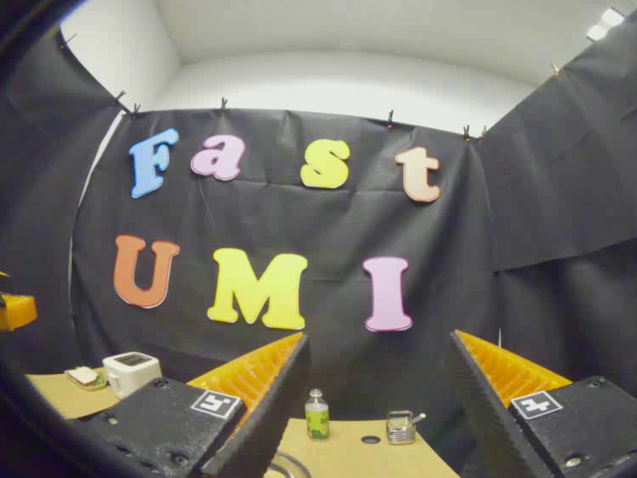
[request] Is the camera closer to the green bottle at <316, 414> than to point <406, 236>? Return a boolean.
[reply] True
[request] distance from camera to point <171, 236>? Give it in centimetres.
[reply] 98.6
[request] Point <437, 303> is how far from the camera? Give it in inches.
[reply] 36.4
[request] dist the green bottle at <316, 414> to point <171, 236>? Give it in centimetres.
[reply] 86.2
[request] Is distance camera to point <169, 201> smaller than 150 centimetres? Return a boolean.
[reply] True
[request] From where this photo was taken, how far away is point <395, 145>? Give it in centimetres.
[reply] 119.4
